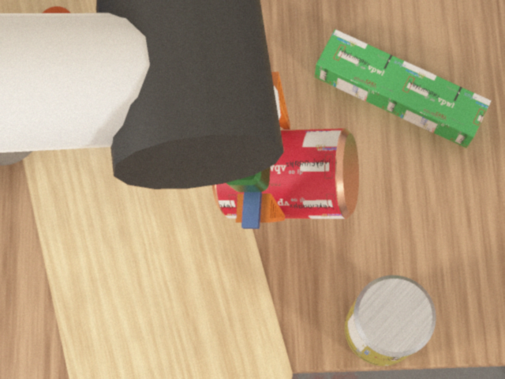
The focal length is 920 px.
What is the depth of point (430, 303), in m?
0.832
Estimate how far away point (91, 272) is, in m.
0.953
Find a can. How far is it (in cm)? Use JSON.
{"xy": [390, 320], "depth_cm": 82.8}
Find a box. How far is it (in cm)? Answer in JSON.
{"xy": [401, 88], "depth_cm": 96.3}
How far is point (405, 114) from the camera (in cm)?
98.1
